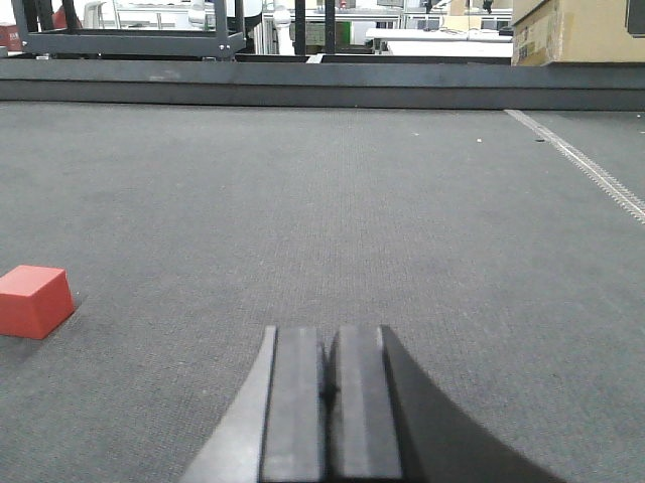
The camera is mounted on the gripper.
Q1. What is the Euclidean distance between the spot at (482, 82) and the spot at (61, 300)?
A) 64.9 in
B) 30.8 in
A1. B) 30.8 in

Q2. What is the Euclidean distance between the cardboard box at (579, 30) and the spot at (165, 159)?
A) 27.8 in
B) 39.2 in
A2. A) 27.8 in

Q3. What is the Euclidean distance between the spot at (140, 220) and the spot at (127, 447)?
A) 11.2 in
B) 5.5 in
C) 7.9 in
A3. A) 11.2 in

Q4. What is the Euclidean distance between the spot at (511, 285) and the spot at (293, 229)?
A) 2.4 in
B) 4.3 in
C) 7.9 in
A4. C) 7.9 in

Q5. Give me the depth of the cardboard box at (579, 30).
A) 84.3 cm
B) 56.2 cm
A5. A) 84.3 cm

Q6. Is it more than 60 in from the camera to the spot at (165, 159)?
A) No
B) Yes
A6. A) No

